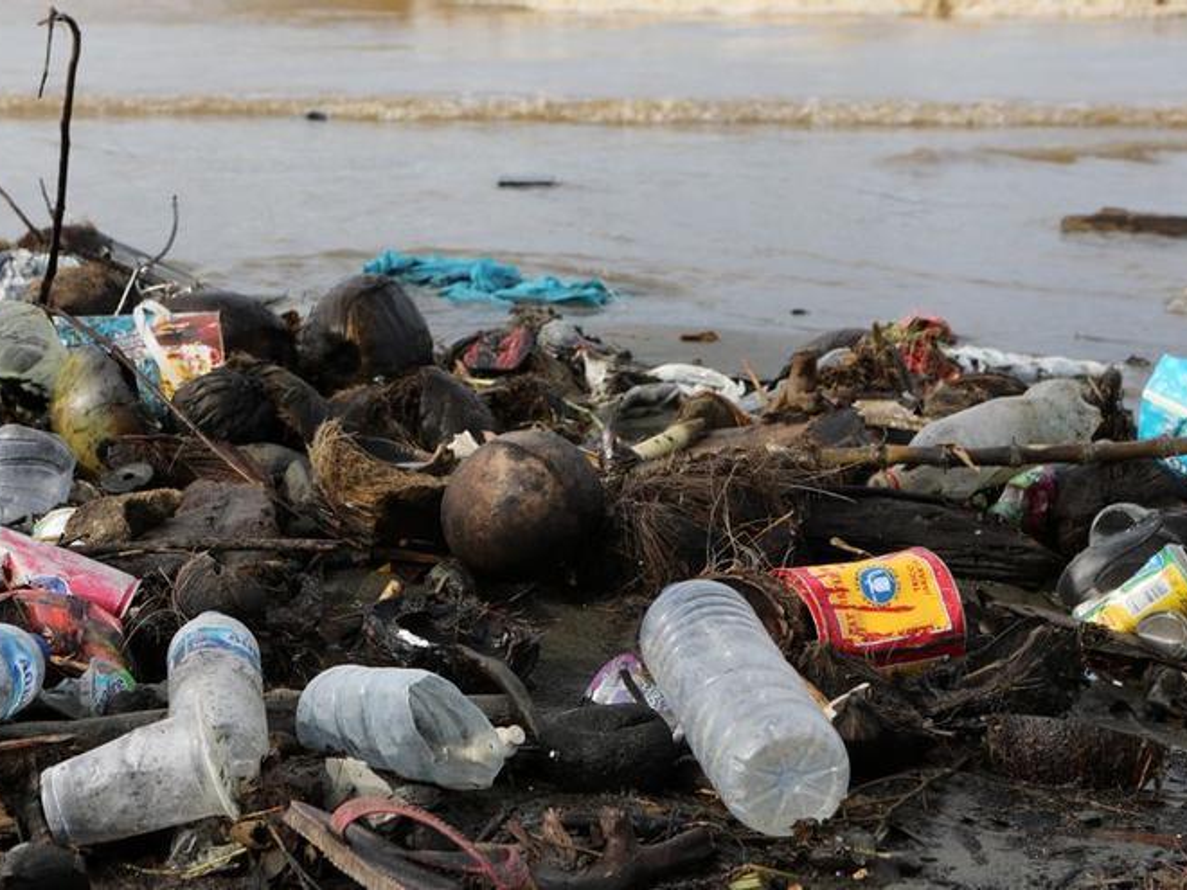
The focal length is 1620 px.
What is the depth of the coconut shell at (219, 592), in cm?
420.3
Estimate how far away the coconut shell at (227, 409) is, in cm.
585.5
